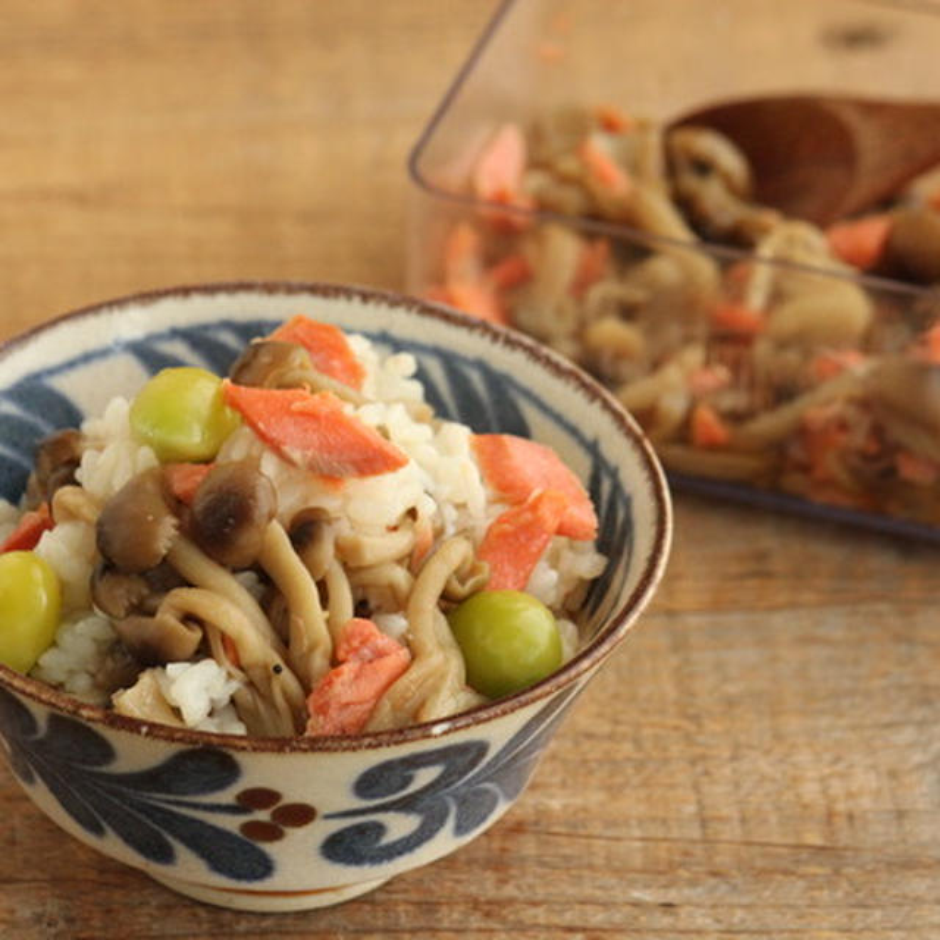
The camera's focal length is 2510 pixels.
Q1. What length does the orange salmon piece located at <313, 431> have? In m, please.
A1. About 0.03 m.

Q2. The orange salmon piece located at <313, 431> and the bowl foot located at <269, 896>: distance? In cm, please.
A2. About 8 cm.

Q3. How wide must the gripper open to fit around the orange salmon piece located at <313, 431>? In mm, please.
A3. About 14 mm.

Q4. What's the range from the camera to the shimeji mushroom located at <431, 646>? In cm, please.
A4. About 42 cm.

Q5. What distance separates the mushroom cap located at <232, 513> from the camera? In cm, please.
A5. About 41 cm.

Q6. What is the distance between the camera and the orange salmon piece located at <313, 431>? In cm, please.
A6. About 43 cm.

